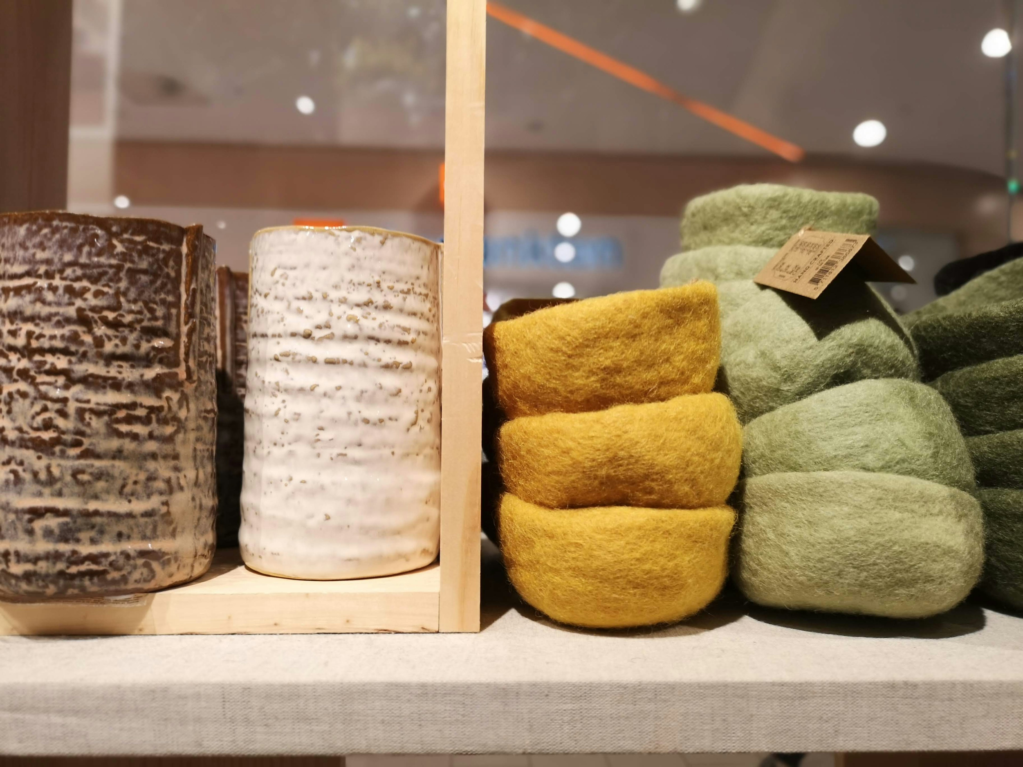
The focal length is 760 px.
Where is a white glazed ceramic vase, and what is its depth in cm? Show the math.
Pixel: (343, 405)
Opposite edges: (337, 577), (346, 227)
Span in the image = sqrt((346 - 337)**2 + (577 - 227)**2) = 350 px
Actual span ~ 21.8 cm
Depth = focal length * actual span / span in the image = 760 * 21.8 / 350 = 47.3 cm
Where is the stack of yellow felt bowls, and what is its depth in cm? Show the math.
Pixel: (616, 456)
Opposite edges: (610, 297), (619, 625)
Span in the image = sqrt((619 - 610)**2 + (625 - 297)**2) = 328 px
Actual span ~ 19.3 cm
Depth = focal length * actual span / span in the image = 760 * 19.3 / 328 = 44.7 cm
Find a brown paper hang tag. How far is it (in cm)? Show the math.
Pixel: (827, 262)
Opposite edges: (761, 270), (890, 258)
Span in the image = sqrt((890 - 761)**2 + (270 - 258)**2) = 130 px
Actual span ~ 8.7 cm
Depth = focal length * actual span / span in the image = 760 * 8.7 / 130 = 50.9 cm
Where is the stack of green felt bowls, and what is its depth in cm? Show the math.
Pixel: (830, 423)
Opposite edges: (741, 187), (903, 617)
Span in the image = sqrt((903 - 741)**2 + (617 - 187)**2) = 460 px
Actual span ~ 28.4 cm
Depth = focal length * actual span / span in the image = 760 * 28.4 / 460 = 46.9 cm
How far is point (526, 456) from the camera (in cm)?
46.7
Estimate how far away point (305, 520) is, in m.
0.469
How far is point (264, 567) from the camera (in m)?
0.483
